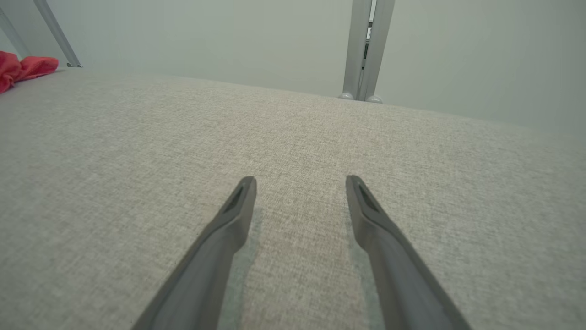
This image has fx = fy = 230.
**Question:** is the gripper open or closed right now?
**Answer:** Open, with a gap between the fingers.

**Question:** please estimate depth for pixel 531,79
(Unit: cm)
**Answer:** 38.2 cm

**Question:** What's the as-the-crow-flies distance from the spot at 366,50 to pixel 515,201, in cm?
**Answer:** 42.0 cm

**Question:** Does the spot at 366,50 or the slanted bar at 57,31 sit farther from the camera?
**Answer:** the slanted bar

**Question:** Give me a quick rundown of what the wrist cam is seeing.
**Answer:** Two dark gripper fingers reach in from the bottom over a mostly empty, light grey surface. Pale panels with metal framing stand along the back. A bit of red, crumpled fabric-like material sits at the far left edge.

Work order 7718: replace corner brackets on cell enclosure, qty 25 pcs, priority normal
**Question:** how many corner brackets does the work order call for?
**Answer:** 25 pcs

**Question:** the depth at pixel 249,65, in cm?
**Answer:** 56.1 cm

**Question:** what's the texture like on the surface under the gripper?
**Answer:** Fine speckled, fabric-like texture.

